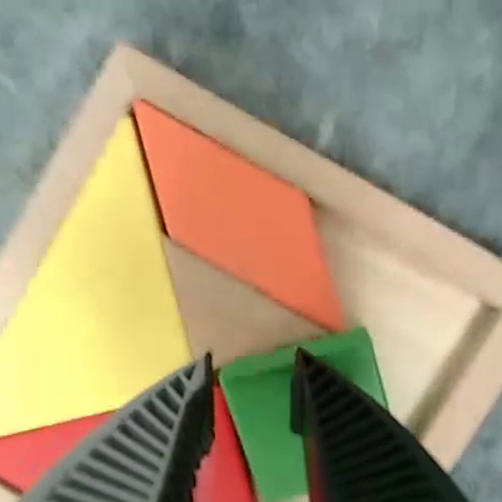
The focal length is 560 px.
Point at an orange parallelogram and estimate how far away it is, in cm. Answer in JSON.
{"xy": [239, 223], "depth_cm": 13.5}
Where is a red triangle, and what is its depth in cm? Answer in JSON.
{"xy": [34, 451], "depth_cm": 14.5}
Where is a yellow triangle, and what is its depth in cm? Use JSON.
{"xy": [90, 310], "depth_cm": 14.1}
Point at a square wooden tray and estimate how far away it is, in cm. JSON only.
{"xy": [398, 216], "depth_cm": 13.5}
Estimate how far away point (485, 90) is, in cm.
14.4
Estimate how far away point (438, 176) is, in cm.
14.5
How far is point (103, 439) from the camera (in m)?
0.097
